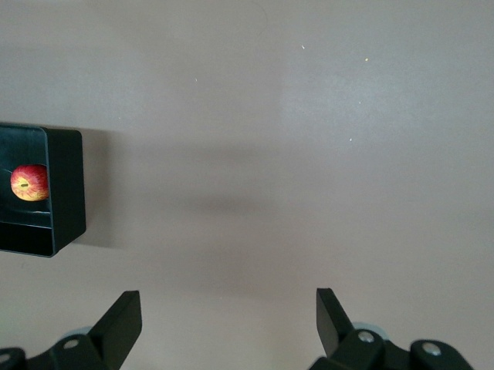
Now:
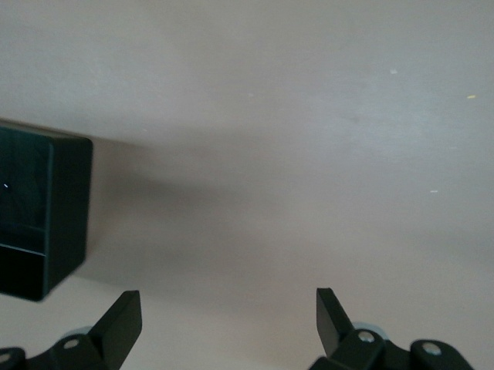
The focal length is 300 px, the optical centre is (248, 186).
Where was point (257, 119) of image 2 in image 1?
[204, 99]
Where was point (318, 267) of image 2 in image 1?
[269, 214]
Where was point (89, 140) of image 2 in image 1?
[78, 131]
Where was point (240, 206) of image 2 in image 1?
[201, 170]
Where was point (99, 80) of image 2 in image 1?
[80, 83]
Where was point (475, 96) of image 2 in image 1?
[371, 59]
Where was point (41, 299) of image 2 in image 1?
[51, 256]
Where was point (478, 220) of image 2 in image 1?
[391, 160]
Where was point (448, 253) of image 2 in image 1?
[371, 190]
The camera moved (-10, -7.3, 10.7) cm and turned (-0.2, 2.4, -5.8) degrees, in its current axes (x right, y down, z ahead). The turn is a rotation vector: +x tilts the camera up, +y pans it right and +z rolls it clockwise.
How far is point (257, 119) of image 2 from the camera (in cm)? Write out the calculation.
Same point in image 1: (204, 99)
Lens distortion: small
Corrected for the turn = (204, 99) rotated by (0.2, -2.4, 5.8) degrees = (200, 93)
Shift in x = 200 - 257 = -57 px
Pixels from centre = 200 - 248 = -48 px
Depth = (focal length * move right - pixels from centre * move ahead) / shift = (300 * (-10) - (-48) * 10.7) / (-57) = (-3000 - (-513.6)) / (-57) = -2486.4 / (-57) = 43.6 cm
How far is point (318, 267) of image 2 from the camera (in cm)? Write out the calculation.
Same point in image 1: (269, 214)
Lens distortion: small
Corrected for the turn = (269, 214) rotated by (0.2, -2.4, 5.8) degrees = (254, 214)
Shift in x = 254 - 318 = -64 px
Pixels from centre = 254 - 248 = 6 px
Depth = (focal length * move right - pixels from centre * move ahead) / shift = (300 * (-10) - 6 * 10.7) / (-64) = (-3000 - 64.2) / (-64) = -3064.2 / (-64) = 47.9 cm
